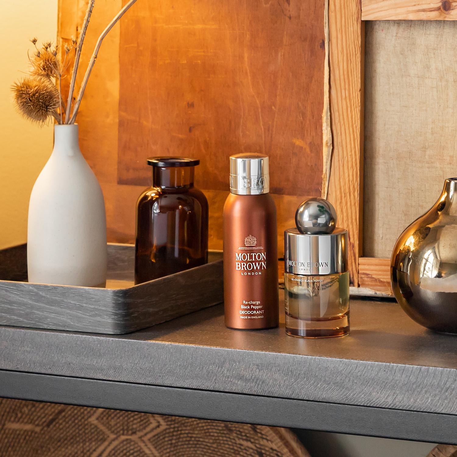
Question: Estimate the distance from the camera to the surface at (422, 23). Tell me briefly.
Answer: Its depth is about 1021 mm.

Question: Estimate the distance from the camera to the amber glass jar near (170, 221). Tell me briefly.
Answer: Its depth is about 1032 mm.

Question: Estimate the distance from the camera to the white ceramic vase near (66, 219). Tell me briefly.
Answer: Its depth is about 1011 mm.

